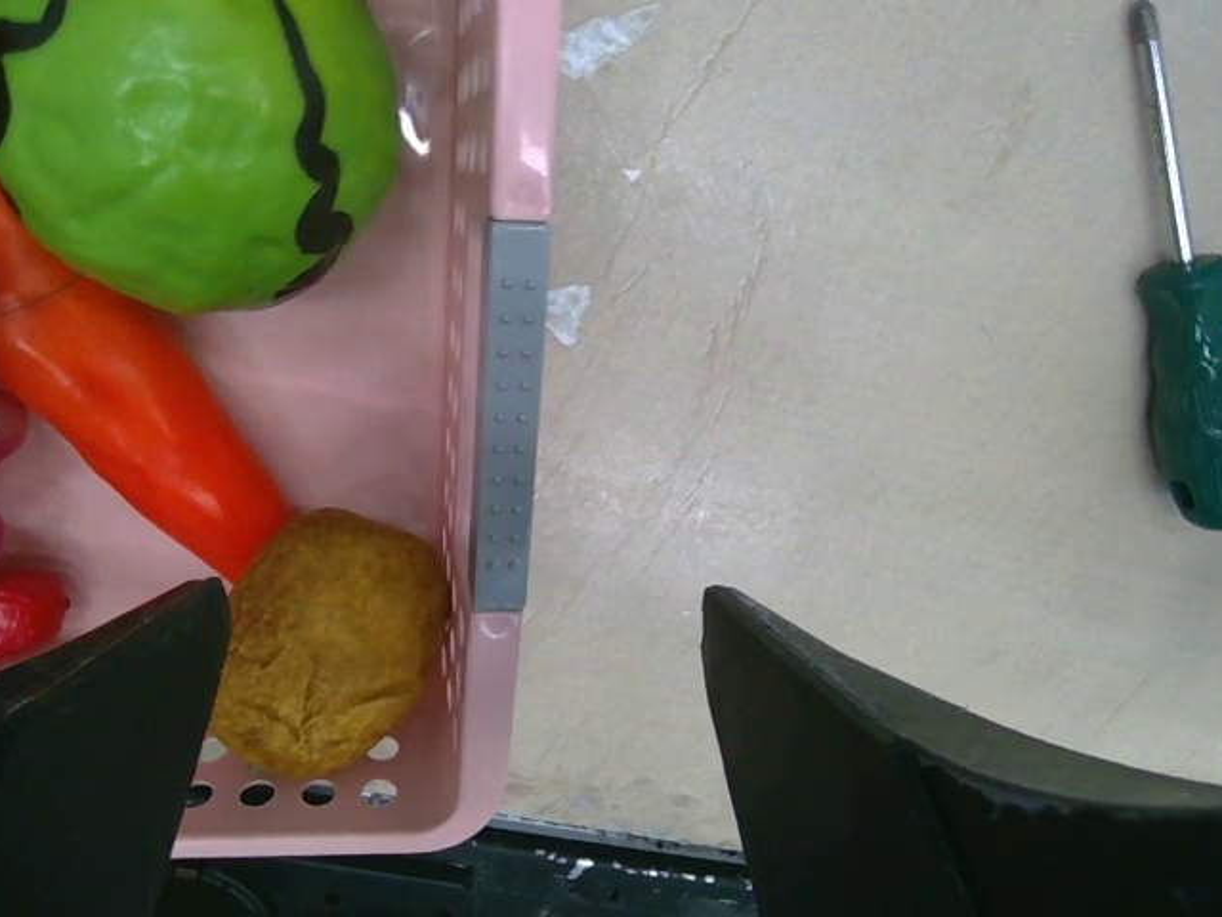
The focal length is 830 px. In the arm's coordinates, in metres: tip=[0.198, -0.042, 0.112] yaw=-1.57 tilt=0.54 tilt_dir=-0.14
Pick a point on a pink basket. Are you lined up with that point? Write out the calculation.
Pink basket: pixel (377, 377)
Spot straight below the gripper: (456, 527)
Offset right in the picture: about -0.021 m
Offset up in the picture: about 0.020 m
Picture right, in the arm's axes = (cos(yaw), sin(yaw)) = (cos(-1.57), sin(-1.57)) = (0.001, -1.000)
Picture up, in the arm's axes = (-sin(yaw), cos(yaw)) = (1.000, 0.001)
Move = offset right * picture right + offset up * picture up = -0.021 * (0.001, -1.000) + 0.020 * (1.000, 0.001) = (0.020, 0.021) m
Target = tip + move = (0.198, -0.042) + (0.020, 0.021) = (0.218, -0.021) m
Distance to move = sqrt(0.020^2 + 0.021^2) = 0.029 m
Lined up (within 0.02 m)? 0.029 >= 0.02, so no
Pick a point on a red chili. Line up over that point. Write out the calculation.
Red chili: pixel (0, 619)
Spot straight below the gripper: (456, 527)
Offset right in the picture: about -0.127 m
Offset up in the picture: about -0.043 m
Picture right, in the arm's axes = (cos(yaw), sin(yaw)) = (cos(-1.57), sin(-1.57)) = (0.001, -1.000)
Picture up, in the arm's axes = (-sin(yaw), cos(yaw)) = (1.000, 0.001)
Move = offset right * picture right + offset up * picture up = -0.127 * (0.001, -1.000) + (-0.043) * (1.000, 0.001) = (-0.043, 0.127) m
Target = tip + move = (0.198, -0.042) + (-0.043, 0.127) = (0.155, 0.085) m
Distance to move = sqrt((-0.043)^2 + 0.127^2) = 0.134 m
Lined up to begin with (within 0.02 m)? 0.134 >= 0.02, so no
